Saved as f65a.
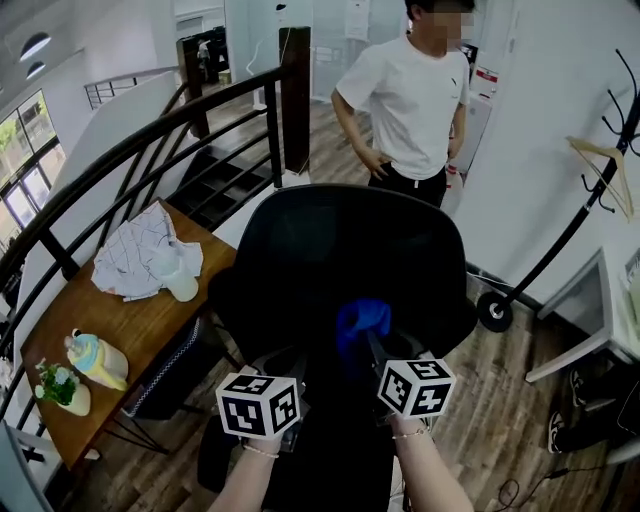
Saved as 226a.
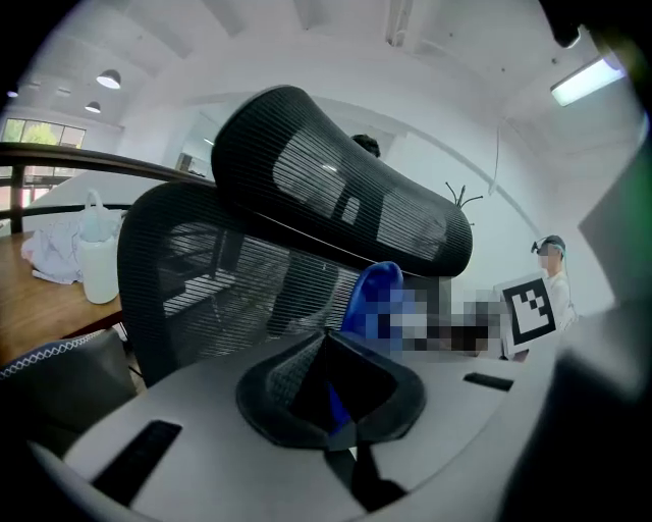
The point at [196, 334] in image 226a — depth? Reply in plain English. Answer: Somewhere near 129 millimeters.
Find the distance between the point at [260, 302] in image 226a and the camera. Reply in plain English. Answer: Somewhere near 161 millimeters.
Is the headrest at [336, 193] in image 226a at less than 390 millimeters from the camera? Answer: Yes
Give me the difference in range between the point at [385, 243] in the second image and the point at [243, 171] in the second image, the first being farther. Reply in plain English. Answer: That's about 94 millimeters.
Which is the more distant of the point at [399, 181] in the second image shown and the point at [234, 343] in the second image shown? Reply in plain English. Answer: It's the point at [399, 181] in the second image shown.
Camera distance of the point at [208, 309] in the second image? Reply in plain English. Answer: 135 millimeters.
